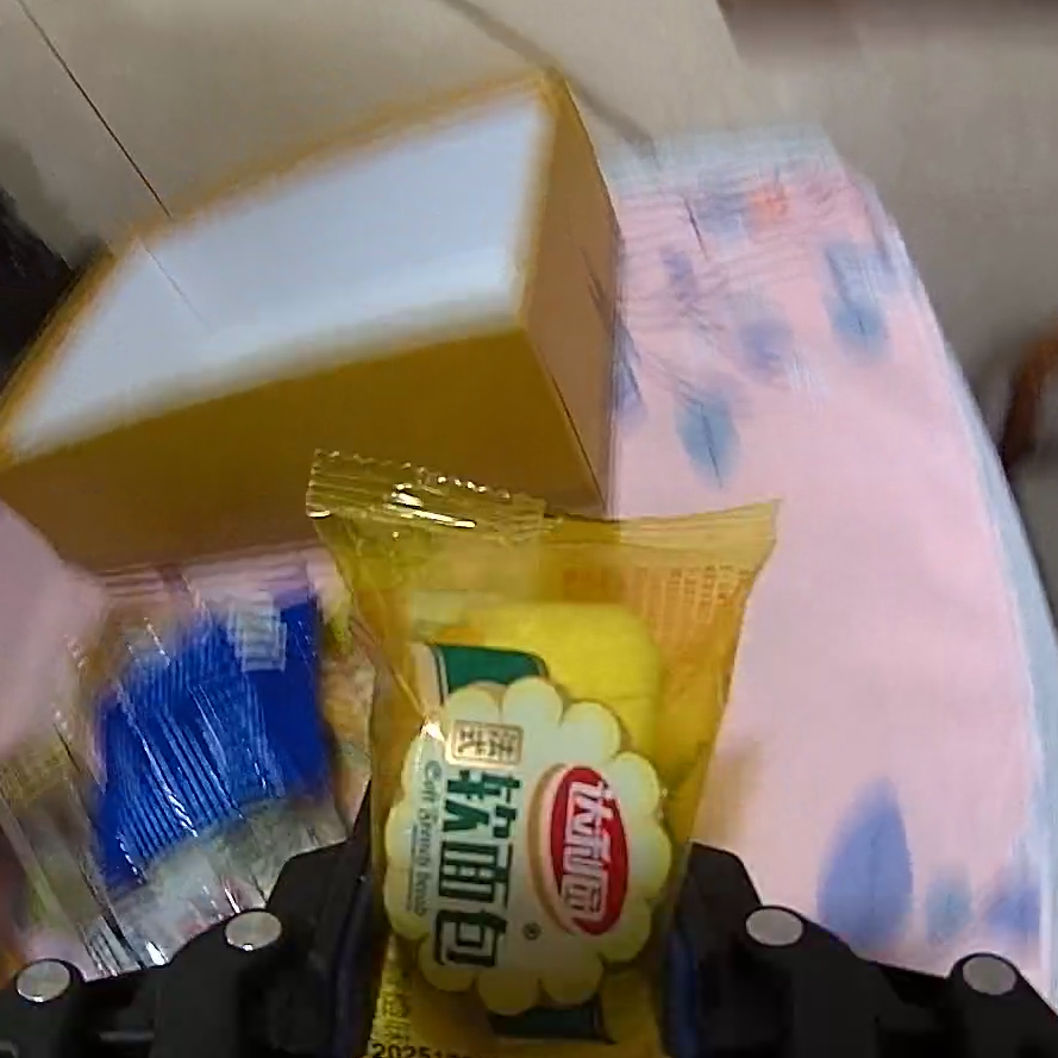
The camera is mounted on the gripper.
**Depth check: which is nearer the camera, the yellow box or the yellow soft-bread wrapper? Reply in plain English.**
The closer one is the yellow soft-bread wrapper.

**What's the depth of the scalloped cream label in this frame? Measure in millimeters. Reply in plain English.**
88 mm.

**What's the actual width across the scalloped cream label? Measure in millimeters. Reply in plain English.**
Something like 36 mm.

